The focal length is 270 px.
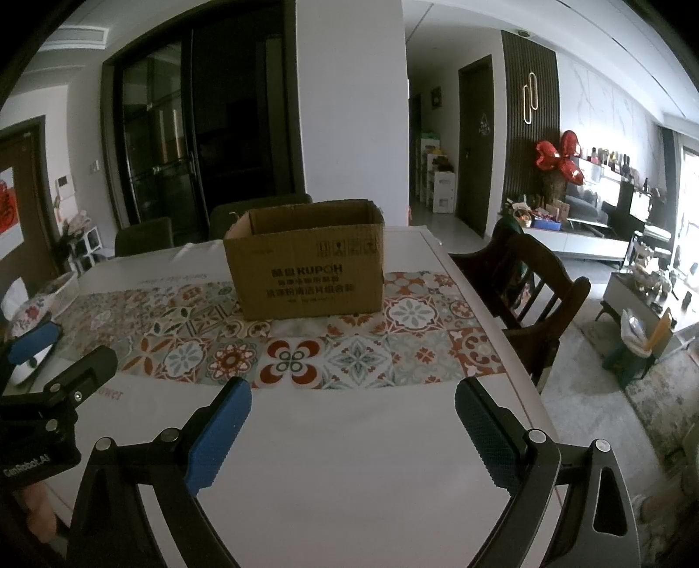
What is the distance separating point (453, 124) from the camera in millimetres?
2928

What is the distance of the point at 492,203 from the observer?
2356 millimetres

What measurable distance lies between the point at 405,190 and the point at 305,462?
1.507 metres

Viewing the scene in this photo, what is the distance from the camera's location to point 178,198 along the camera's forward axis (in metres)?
1.515

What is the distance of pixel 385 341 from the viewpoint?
381 mm

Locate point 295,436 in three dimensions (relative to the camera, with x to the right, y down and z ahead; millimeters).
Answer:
(-62, 145, 259)

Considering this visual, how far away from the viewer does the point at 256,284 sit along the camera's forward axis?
15.26 inches

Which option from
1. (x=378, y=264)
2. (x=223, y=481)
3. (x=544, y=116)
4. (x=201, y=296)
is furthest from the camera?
(x=544, y=116)

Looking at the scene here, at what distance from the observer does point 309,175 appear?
138.6 centimetres

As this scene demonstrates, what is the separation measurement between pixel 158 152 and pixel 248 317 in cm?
184.6

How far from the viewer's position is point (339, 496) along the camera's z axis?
202mm

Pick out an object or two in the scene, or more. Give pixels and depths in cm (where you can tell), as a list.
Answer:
- wooden chair (529, 297)
- open brown cardboard box (308, 267): 37.8 cm

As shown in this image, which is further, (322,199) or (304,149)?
(322,199)

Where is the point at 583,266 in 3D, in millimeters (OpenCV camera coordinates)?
(2422, -367, 2065)

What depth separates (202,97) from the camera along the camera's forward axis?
115.5 cm

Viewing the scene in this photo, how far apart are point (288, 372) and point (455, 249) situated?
2.454m

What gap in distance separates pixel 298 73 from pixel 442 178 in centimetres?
265.5
